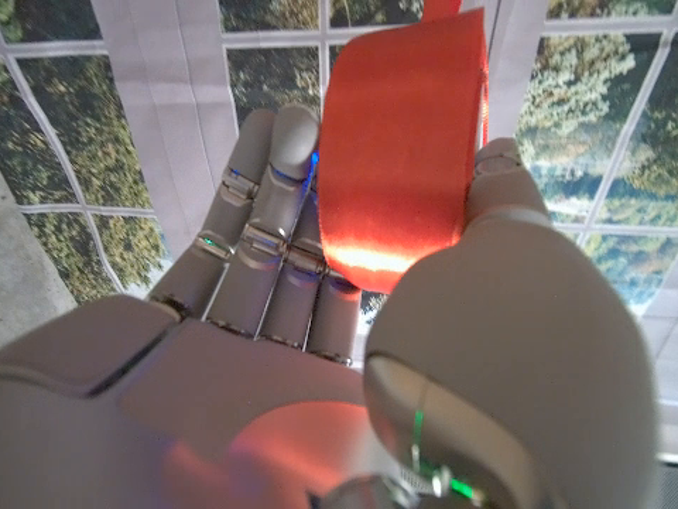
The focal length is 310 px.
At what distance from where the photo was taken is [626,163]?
38.0 cm

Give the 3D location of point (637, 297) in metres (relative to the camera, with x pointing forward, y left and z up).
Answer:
(0.457, -0.416, -0.056)

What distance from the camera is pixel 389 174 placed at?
3.50 inches

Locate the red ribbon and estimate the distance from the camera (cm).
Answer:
(403, 154), 8.7 cm

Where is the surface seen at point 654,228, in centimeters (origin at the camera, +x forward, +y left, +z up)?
(41.1, -39.2, 2.9)

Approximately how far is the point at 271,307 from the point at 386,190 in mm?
53

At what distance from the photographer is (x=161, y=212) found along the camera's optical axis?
18.68 inches

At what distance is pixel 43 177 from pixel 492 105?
0.634 m

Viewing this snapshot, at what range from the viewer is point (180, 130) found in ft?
1.352

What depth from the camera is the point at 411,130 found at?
3.40 inches

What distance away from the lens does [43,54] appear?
1.250 feet

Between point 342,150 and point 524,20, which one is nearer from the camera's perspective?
point 342,150

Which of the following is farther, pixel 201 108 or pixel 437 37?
pixel 201 108

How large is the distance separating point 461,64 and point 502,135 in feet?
1.121

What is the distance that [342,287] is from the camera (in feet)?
0.389

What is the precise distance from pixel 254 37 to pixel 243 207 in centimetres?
32.4

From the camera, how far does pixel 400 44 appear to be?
0.093 m

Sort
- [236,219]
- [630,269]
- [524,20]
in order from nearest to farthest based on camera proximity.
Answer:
[236,219], [524,20], [630,269]
